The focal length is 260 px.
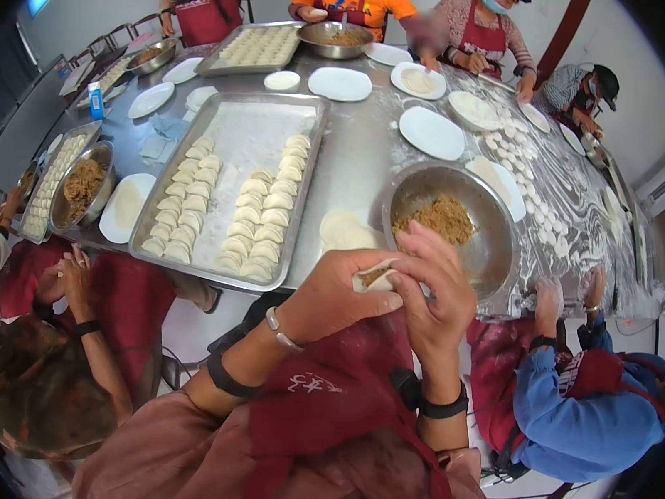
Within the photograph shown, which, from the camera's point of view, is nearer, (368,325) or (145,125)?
(368,325)

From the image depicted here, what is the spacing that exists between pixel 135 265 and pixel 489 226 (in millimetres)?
836

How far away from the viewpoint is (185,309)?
3.248 ft

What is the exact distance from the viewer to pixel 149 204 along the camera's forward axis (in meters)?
0.439

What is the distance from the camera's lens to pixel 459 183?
0.486 meters

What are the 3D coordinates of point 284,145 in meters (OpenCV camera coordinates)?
(-0.106, -0.233, 0.531)

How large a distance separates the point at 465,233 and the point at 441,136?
10.80 inches

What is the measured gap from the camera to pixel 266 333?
0.732 ft

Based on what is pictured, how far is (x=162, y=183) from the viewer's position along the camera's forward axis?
460mm

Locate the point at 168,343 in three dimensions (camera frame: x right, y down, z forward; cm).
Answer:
(-73.2, 42.3, 91.9)

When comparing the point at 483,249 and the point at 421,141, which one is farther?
the point at 421,141

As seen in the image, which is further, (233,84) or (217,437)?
(233,84)

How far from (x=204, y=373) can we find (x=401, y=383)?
23.7 cm

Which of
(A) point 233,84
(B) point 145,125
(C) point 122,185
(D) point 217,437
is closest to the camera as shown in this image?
(D) point 217,437

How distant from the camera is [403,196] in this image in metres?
0.471

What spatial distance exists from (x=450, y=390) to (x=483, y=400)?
0.400 meters

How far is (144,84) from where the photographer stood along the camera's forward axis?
73.4 cm

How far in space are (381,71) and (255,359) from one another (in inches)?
35.33

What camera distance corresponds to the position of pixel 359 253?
0.788ft

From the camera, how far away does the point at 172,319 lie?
0.959 m

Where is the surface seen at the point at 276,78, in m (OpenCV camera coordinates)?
(-0.151, -0.478, 0.583)

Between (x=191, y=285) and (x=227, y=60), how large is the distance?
0.819 m

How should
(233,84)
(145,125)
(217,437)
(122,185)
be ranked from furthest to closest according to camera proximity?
(233,84)
(145,125)
(122,185)
(217,437)
